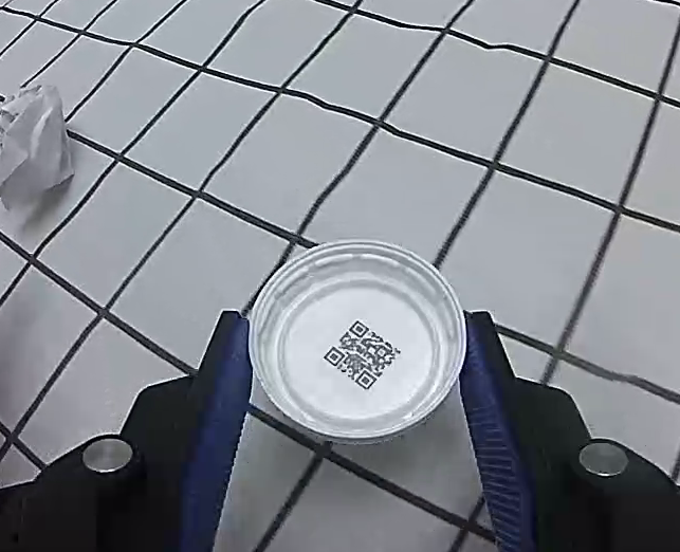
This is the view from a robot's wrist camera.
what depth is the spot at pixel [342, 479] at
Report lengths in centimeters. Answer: 15.0cm or so.
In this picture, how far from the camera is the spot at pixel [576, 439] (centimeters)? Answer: Roughly 8.2cm from the viewpoint.
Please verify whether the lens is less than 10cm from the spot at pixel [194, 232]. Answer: Nope.
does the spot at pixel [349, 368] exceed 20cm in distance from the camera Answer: Nope.
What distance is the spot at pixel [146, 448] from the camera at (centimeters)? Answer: The depth is 8.2cm.
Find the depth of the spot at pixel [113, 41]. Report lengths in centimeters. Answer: 25.4cm from the camera.
